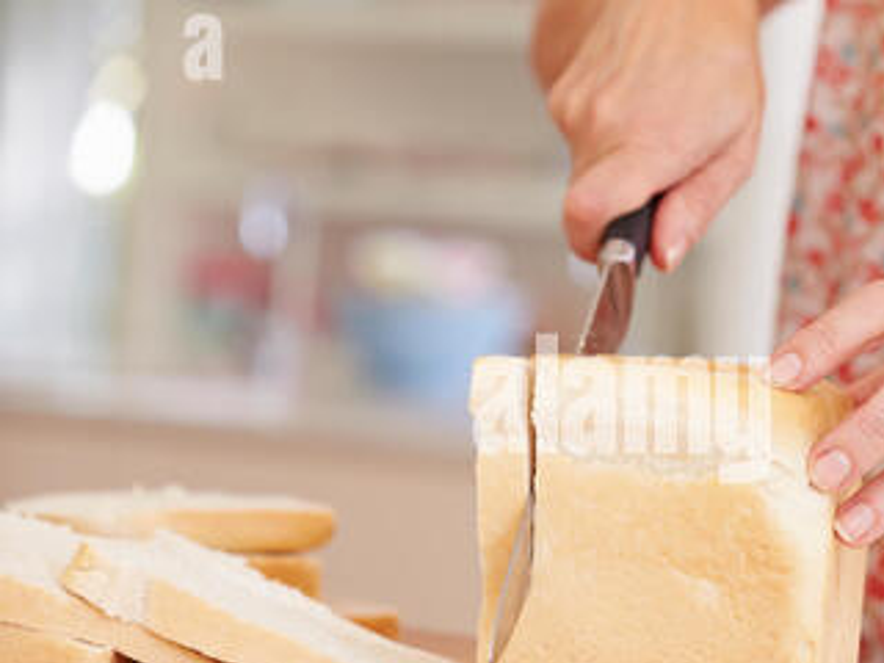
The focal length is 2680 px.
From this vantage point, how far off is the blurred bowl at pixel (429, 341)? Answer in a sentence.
In this image, the depth of the blurred bowl at pixel (429, 341) is roughly 232.3 centimeters.
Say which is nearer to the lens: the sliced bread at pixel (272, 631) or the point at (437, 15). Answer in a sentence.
In the depth comparison of the sliced bread at pixel (272, 631) and the point at (437, 15), the closer one is the sliced bread at pixel (272, 631).
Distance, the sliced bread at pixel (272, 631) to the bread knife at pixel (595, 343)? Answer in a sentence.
The distance of the sliced bread at pixel (272, 631) from the bread knife at pixel (595, 343) is about 15.7 centimeters.
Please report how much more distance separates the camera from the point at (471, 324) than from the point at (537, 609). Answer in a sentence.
In this image, the point at (471, 324) is behind the point at (537, 609) by roughly 142.8 centimeters.
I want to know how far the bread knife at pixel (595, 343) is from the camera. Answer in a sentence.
Looking through the camera, the bread knife at pixel (595, 343) is about 95.7 centimeters away.
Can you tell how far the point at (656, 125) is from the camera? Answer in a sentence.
From where the picture was taken, the point at (656, 125) is about 107.3 centimeters away.
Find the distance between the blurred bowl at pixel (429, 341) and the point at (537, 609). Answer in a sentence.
The direct distance between the blurred bowl at pixel (429, 341) and the point at (537, 609) works out to 145.2 centimeters.
